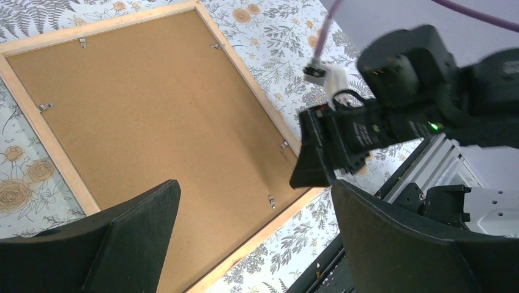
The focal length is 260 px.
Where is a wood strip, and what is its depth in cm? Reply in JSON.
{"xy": [204, 282], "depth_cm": 36.5}
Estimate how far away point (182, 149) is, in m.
0.419
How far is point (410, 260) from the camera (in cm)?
7.3
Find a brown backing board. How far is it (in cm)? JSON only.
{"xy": [157, 118], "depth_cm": 41.9}
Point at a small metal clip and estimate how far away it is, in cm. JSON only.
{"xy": [44, 106], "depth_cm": 36.6}
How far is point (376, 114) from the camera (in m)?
0.298
